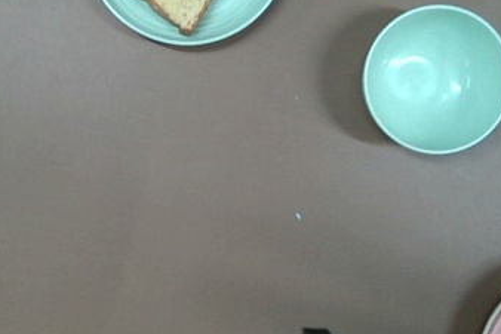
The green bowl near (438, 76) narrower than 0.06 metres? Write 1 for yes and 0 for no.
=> 0
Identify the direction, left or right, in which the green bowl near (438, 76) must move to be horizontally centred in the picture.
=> left
